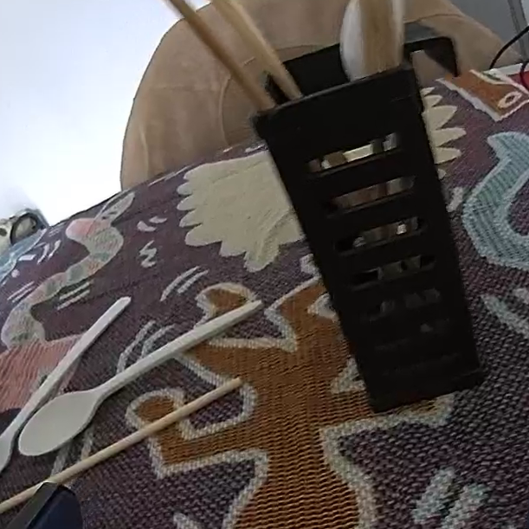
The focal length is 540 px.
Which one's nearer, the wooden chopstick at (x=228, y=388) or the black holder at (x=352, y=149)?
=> the black holder
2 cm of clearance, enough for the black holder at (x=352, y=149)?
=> no
